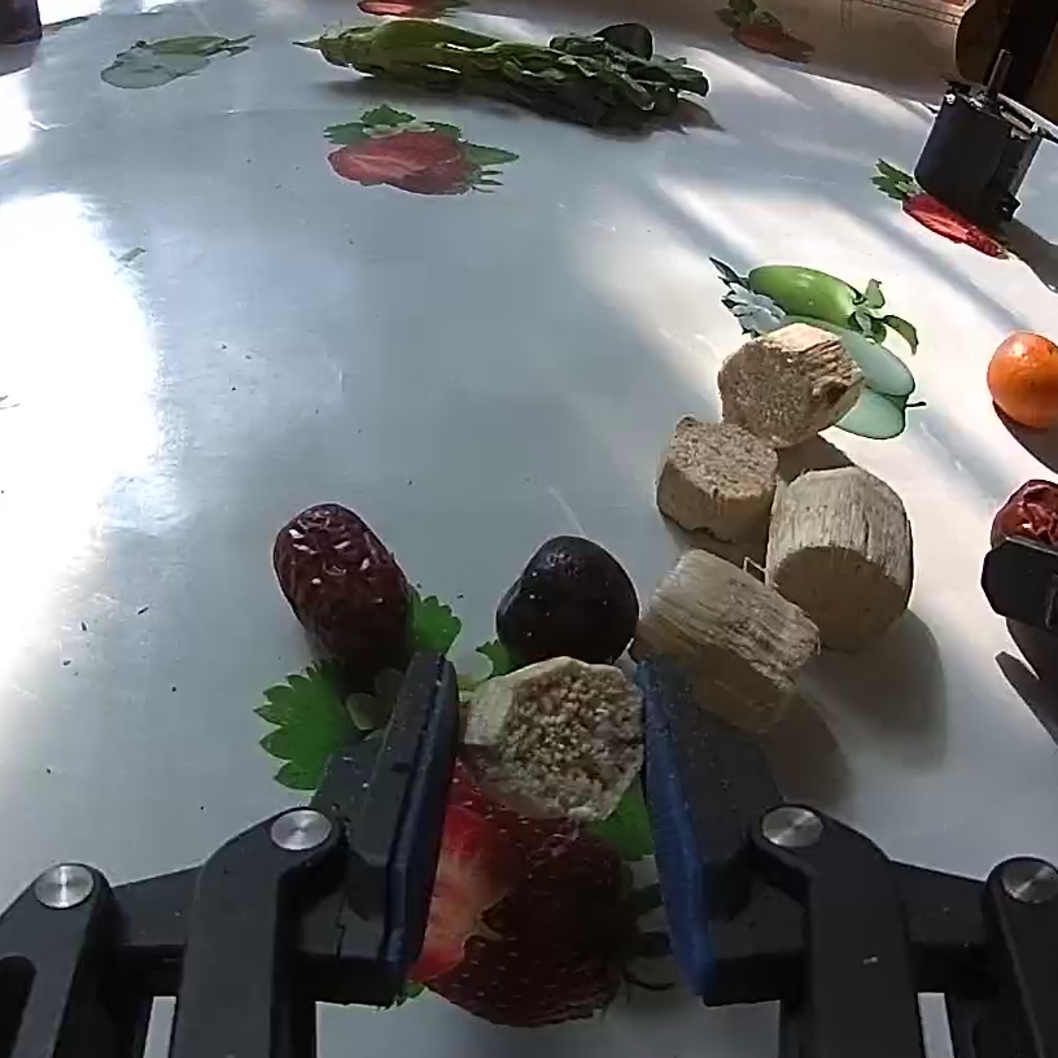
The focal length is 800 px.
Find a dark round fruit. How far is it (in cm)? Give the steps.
Position in the image: (567, 599)
Edges: (500, 601), (638, 599)
Apparent size = √((638 − 500)² + (601 − 599)²) = 138 px
Actual size ≈ 2.5 cm
Depth = focal length × actual size / apparent size = 800 × 2.5 / 138 = 14.5 cm
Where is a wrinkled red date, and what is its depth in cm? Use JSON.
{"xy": [340, 586], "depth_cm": 13.8}
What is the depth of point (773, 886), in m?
0.074
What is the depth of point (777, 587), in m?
0.156
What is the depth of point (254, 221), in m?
0.248
